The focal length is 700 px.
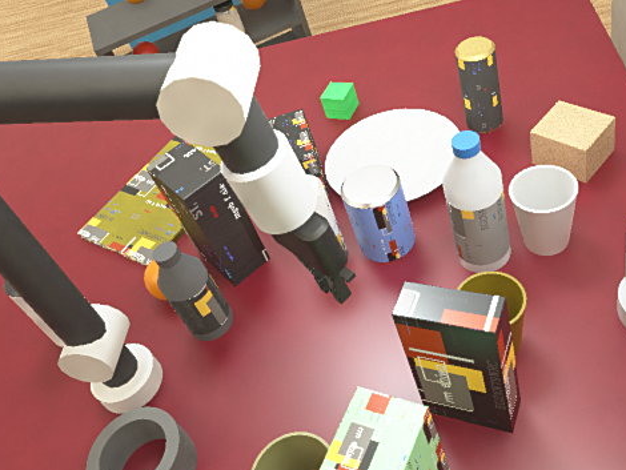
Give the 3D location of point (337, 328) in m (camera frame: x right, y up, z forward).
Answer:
(0.031, -0.112, 0.843)

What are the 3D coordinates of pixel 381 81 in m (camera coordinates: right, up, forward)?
(0.115, 0.256, 1.149)

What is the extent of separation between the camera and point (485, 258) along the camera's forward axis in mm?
814

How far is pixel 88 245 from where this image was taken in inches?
42.51

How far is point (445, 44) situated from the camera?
46.04 inches

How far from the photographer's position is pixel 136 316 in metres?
0.952

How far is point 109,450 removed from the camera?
0.778m

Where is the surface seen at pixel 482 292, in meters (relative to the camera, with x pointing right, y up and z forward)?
(0.185, -0.062, 0.750)

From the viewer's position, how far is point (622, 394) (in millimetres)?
687

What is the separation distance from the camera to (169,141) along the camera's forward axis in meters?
1.184

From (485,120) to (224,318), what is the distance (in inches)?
17.87

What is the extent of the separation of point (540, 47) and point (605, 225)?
0.392 meters

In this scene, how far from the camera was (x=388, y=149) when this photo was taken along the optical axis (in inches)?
40.38

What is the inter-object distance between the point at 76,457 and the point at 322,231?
0.461m

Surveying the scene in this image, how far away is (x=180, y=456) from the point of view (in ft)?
2.440
